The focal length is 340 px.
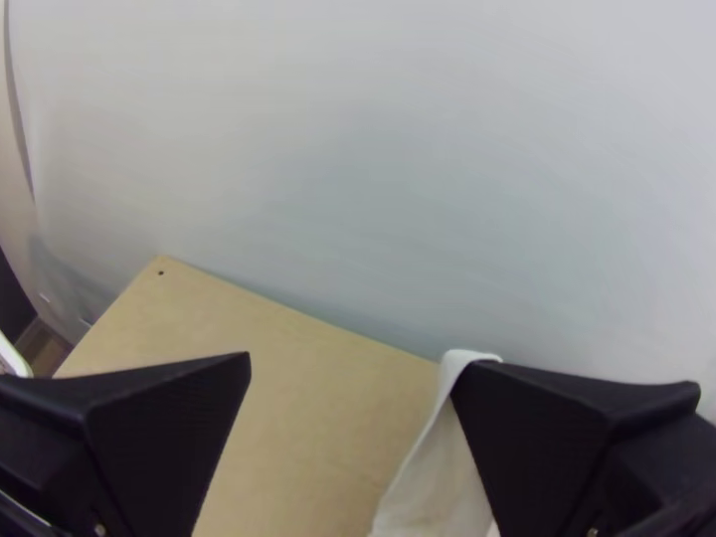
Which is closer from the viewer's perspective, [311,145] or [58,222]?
[311,145]

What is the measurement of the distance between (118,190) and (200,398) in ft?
1.26

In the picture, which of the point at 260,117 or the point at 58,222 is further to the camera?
the point at 58,222

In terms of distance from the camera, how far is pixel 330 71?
0.22 metres

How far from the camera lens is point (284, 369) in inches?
12.18

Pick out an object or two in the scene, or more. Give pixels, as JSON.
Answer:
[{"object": "shirt", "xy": [435, 486]}]

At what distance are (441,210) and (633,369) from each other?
344 mm

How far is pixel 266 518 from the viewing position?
20.5 centimetres

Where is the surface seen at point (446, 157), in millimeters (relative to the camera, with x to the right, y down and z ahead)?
(67, -84, 245)

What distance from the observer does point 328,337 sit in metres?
0.35

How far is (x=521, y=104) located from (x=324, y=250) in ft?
0.70

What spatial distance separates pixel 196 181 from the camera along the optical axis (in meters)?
0.30

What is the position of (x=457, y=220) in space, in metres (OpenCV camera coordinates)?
(0.083, -0.040, 0.276)

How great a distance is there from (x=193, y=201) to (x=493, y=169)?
0.28 meters

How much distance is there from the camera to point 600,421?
4.4 cm

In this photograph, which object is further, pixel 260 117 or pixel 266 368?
pixel 266 368

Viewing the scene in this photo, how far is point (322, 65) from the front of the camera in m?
0.22

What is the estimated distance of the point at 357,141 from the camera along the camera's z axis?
0.829ft
